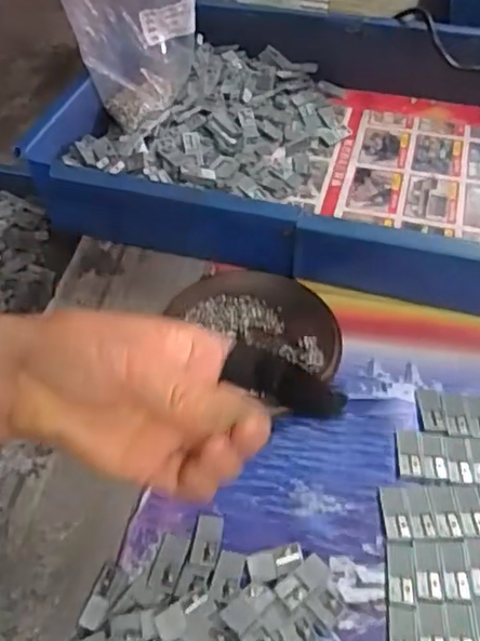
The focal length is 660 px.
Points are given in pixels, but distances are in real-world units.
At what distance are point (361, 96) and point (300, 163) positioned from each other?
121mm

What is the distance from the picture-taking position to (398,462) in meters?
0.391

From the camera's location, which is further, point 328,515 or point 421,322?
point 421,322

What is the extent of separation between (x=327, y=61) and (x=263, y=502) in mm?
424

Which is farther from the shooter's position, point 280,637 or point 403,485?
point 403,485

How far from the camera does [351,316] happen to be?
1.506 ft

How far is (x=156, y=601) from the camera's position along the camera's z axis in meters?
0.342

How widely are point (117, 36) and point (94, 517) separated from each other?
37.3 centimetres

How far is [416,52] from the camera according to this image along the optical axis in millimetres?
582

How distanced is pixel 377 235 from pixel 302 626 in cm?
21.4

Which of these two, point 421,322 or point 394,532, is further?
point 421,322

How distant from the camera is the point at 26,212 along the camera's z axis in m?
0.726

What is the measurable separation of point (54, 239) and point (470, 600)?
51.9 cm

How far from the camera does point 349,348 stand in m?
0.446

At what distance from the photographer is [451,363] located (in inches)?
16.95

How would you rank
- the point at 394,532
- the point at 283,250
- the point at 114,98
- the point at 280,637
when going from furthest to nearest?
the point at 114,98 > the point at 283,250 > the point at 394,532 > the point at 280,637

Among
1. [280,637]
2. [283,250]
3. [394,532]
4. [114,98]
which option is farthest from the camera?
[114,98]

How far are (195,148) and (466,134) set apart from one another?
24.9 centimetres

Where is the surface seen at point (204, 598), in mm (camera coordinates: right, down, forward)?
(-17, 130, 337)

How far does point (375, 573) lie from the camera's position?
355 millimetres

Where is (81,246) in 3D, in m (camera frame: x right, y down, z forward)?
(-0.125, -0.060, 0.521)

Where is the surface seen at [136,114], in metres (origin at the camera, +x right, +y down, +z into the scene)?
(-0.088, -0.177, 0.548)

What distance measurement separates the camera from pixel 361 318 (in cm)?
45.9
